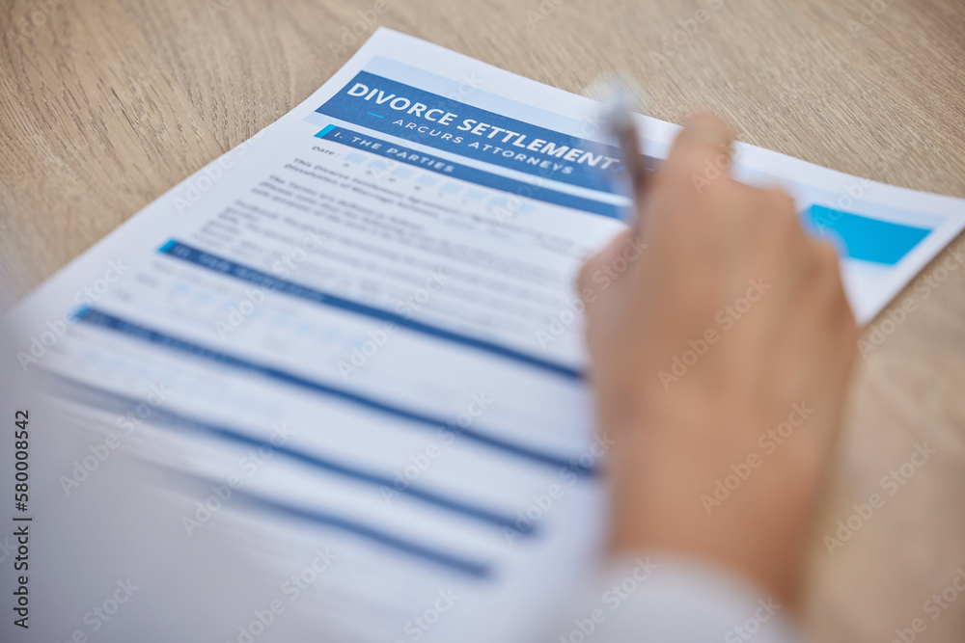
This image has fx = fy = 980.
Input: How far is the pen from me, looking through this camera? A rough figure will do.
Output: 31cm
